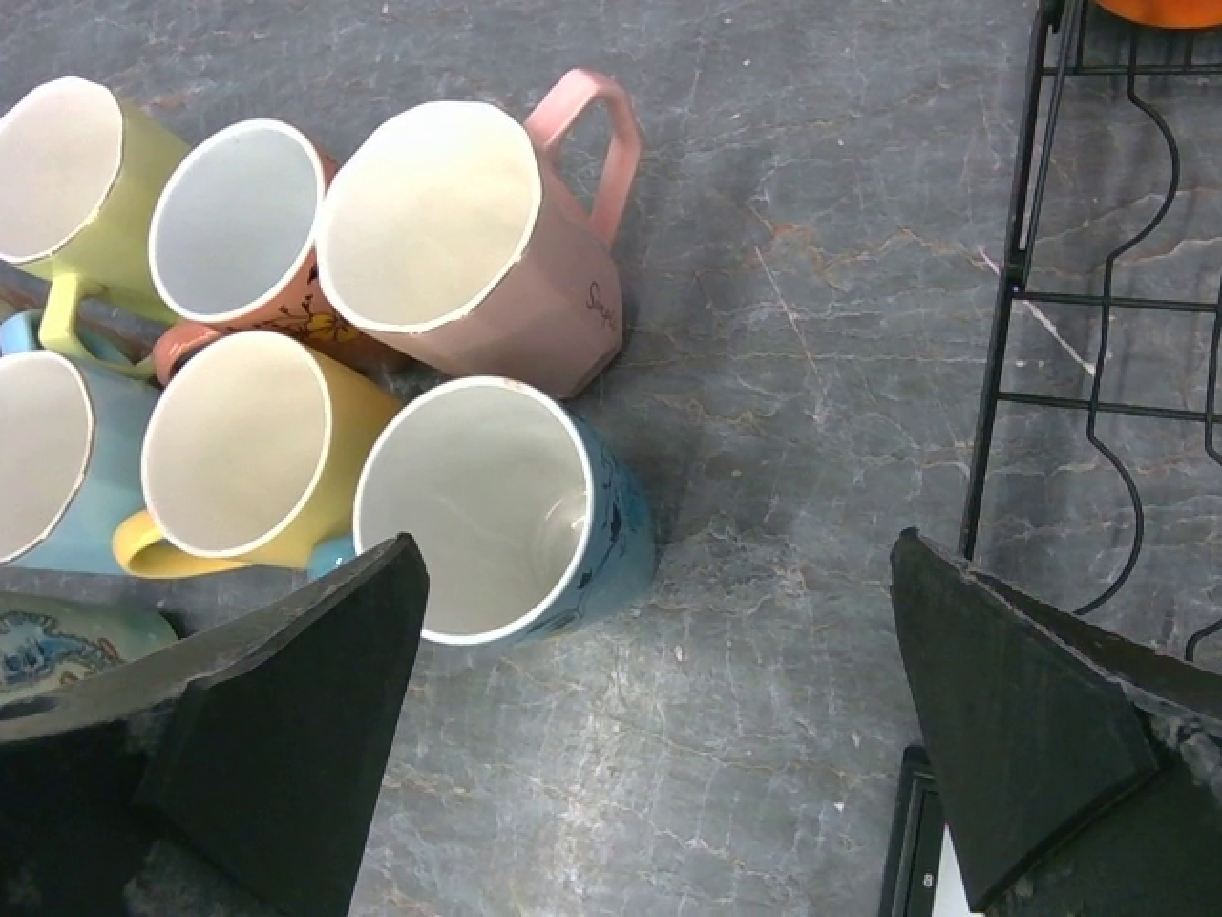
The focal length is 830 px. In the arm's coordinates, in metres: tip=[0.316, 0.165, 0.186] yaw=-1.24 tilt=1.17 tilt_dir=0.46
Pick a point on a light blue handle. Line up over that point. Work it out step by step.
Light blue handle: pixel (18, 329)
Where the gripper would land: (798, 622)
Offset right in the image ≈ -0.294 m
Offset up in the image ≈ 0.114 m
Image right, in the arm's axes = (cos(yaw), sin(yaw)) = (cos(-1.24), sin(-1.24)) = (0.325, -0.946)
Image up, in the arm's axes = (-sin(yaw), cos(yaw)) = (0.946, 0.325)
Move = offset right × image right + offset up × image up = -0.294 × (0.325, -0.946) + 0.114 × (0.946, 0.325) = (0.012, 0.315) m
Goal = tip + move = (0.316, 0.165) + (0.012, 0.315) = (0.328, 0.480) m
Distance to move = √(0.012² + 0.315²) = 0.315 m
Already lined up (within 0.02 m)? 0.315 ≥ 0.02, so no
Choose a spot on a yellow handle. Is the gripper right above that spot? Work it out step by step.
Yellow handle: pixel (153, 562)
Where the gripper would land: (798, 622)
Offset right in the image ≈ -0.231 m
Offset up in the image ≈ 0.021 m
Image right, in the arm's axes = (cos(yaw), sin(yaw)) = (cos(-1.24), sin(-1.24)) = (0.325, -0.946)
Image up, in the arm's axes = (-sin(yaw), cos(yaw)) = (0.946, 0.325)
Move = offset right × image right + offset up × image up = -0.231 × (0.325, -0.946) + 0.021 × (0.946, 0.325) = (-0.055, 0.225) m
Goal = tip + move = (0.316, 0.165) + (-0.055, 0.225) = (0.261, 0.390) m
Distance to move = √((-0.055)² + 0.225²) = 0.232 m
Lined up (within 0.02 m)? 0.232 ≥ 0.02, so no
